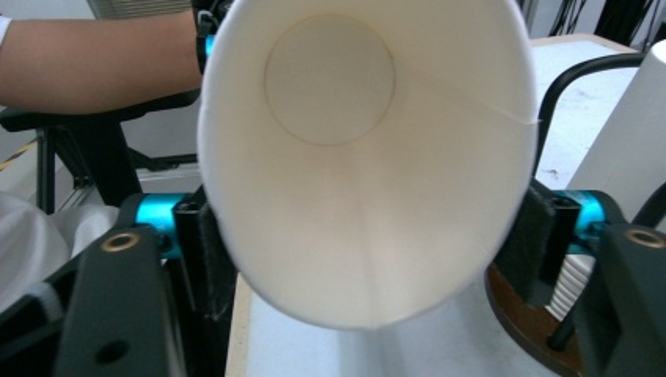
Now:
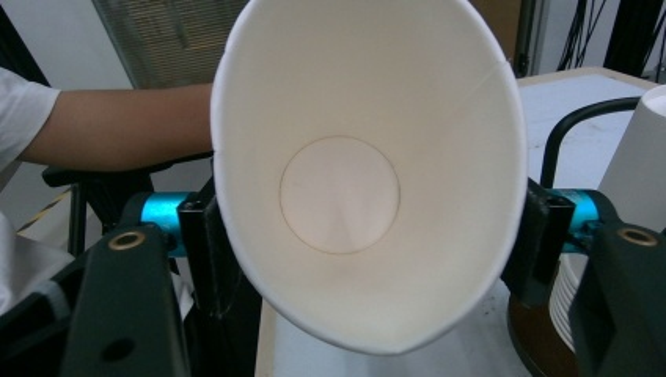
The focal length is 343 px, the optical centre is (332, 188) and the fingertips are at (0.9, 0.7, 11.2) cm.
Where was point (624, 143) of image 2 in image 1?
[621, 107]
